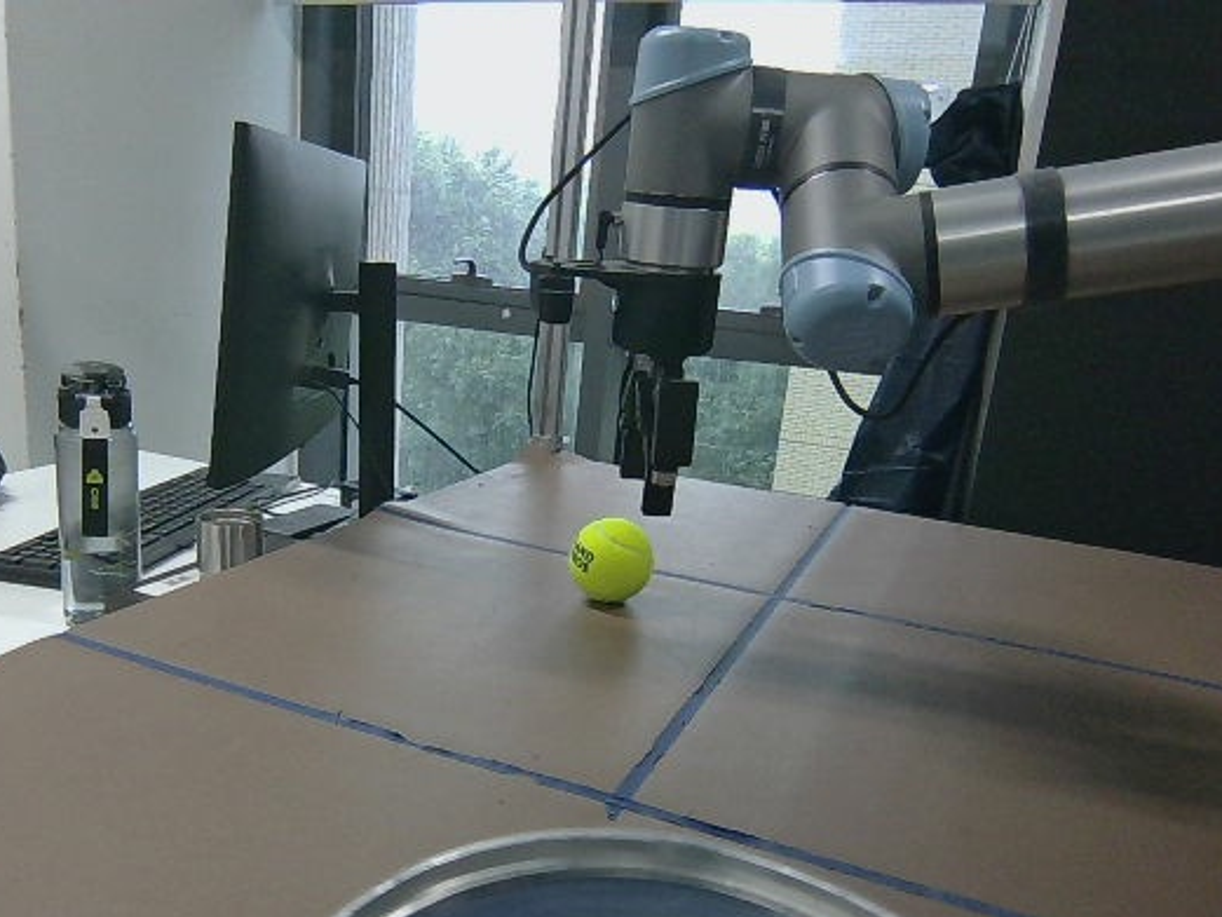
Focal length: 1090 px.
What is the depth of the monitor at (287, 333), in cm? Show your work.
Real span ≈ 31.4 cm
Edge pixels: (278, 460), (301, 142)
Apparent span = sqrt((301 - 278)^2 + (460 - 142)^2) = 319 px
Distance from the camera = focal length * real span / apparent span = 1090 * 31.4 / 319 = 107.3 cm
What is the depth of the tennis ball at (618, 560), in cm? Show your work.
Real span ≈ 6.7 cm
Edge pixels: (568, 560), (653, 560)
Apparent span = 653 - 568 = 85 px
Distance from the camera = focal length * real span / apparent span = 1090 * 6.7 / 85 = 85.9 cm
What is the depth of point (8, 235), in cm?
216.4
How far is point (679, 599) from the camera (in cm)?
90.2
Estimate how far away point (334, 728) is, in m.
0.628
